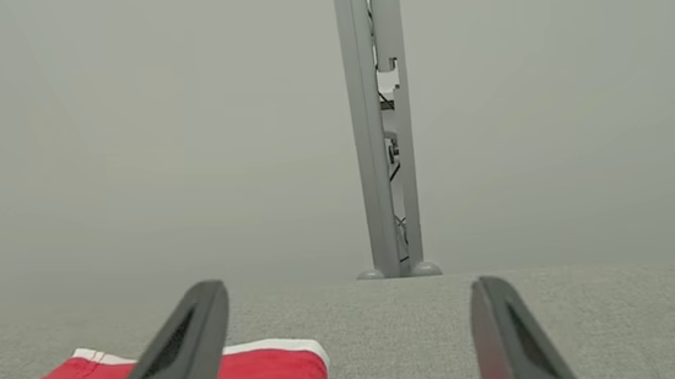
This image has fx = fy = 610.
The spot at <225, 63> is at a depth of 0.729 m.
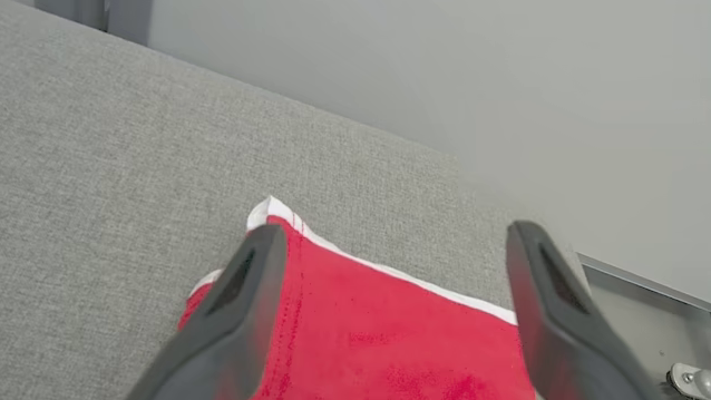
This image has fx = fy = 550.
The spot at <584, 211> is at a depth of 0.742 m.
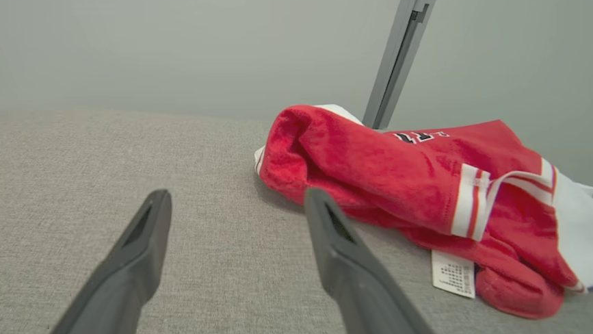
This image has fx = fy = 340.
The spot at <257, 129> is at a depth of 0.415 m.
